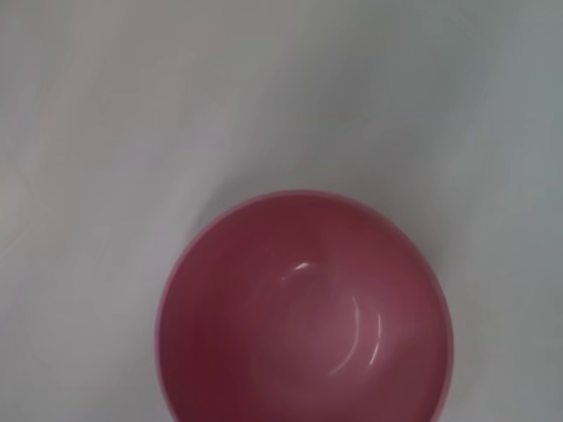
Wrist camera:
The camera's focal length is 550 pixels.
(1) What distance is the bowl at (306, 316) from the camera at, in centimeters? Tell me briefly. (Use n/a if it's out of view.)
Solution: Looks like 33.2 cm.
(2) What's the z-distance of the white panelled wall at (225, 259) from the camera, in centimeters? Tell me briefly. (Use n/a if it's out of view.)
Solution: n/a
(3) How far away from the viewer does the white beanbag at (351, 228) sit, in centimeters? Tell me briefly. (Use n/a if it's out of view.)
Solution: n/a
